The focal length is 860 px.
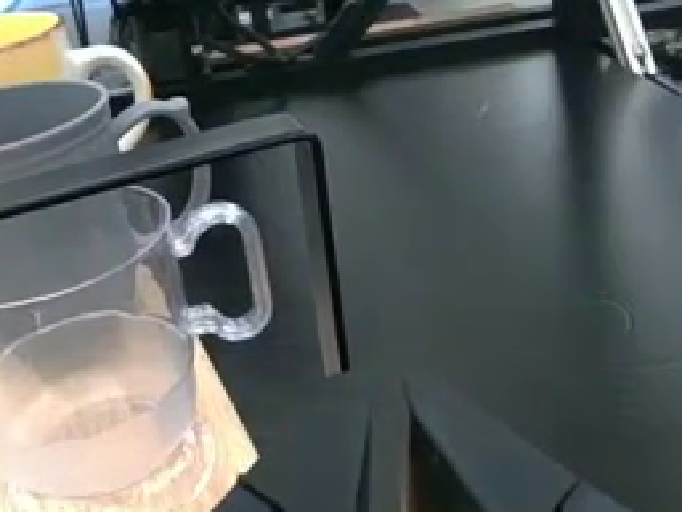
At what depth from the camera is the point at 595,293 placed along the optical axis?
41.4 centimetres

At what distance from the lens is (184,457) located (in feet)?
0.841

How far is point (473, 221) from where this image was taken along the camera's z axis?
1.615 feet

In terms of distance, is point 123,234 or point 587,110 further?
point 587,110

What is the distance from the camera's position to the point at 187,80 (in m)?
0.757

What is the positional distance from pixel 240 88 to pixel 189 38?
6.1 centimetres

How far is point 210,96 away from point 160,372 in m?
0.538

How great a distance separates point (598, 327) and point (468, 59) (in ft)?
1.425

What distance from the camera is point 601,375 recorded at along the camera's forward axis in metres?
0.354

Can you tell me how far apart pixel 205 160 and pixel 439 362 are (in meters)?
0.255

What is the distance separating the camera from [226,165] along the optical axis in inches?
23.81

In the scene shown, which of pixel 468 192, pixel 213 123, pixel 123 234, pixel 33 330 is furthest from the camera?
pixel 213 123

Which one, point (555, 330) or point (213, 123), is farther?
point (213, 123)

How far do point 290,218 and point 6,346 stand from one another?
1.027 ft

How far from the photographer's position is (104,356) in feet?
0.745

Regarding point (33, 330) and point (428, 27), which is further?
point (428, 27)

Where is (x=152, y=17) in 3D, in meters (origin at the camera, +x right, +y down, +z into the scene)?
(-0.158, -0.200, 0.716)

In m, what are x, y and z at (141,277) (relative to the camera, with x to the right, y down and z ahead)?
(-0.053, 0.006, 0.226)

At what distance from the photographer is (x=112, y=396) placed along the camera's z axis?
0.233 meters

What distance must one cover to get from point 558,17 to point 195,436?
2.061 ft

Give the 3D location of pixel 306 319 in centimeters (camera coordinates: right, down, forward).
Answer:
(-1.7, 3.1, 41.4)

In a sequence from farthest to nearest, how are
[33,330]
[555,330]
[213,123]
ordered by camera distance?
[213,123]
[555,330]
[33,330]

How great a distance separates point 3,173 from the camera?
0.932 ft
